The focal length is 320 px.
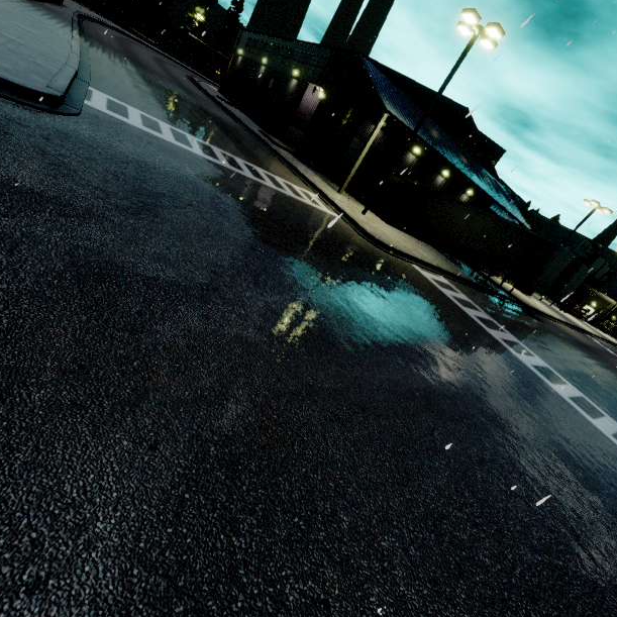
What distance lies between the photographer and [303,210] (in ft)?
42.3

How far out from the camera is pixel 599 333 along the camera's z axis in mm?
46612

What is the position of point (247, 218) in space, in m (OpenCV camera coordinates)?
(-1.62, -2.41, 8.59)

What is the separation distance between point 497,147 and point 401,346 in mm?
35782

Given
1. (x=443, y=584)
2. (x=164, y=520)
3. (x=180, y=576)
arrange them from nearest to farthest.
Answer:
(x=180, y=576) < (x=164, y=520) < (x=443, y=584)

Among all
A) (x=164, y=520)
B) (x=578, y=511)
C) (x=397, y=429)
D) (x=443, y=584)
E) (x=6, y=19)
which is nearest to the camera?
(x=164, y=520)

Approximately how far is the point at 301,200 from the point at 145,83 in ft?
42.5

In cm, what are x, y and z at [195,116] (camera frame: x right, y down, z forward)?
(-635, -1078, 1799)

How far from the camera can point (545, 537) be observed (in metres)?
4.36

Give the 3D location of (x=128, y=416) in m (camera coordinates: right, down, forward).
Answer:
(-1.55, 0.93, 2.80)

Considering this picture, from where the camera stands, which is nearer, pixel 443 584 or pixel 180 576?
pixel 180 576

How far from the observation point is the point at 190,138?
504 inches

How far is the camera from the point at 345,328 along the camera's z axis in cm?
632

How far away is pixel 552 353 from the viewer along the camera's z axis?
620 inches

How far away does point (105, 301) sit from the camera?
3.70m

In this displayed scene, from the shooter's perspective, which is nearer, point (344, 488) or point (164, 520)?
point (164, 520)

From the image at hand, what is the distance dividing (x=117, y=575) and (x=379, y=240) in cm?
1429

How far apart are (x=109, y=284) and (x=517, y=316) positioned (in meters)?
22.0

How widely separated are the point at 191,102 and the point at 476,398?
82.4 ft

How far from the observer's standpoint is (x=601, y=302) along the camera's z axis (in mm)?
53158

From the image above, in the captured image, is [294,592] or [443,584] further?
[443,584]

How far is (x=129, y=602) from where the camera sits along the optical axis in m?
1.94

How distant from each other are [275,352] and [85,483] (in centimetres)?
259
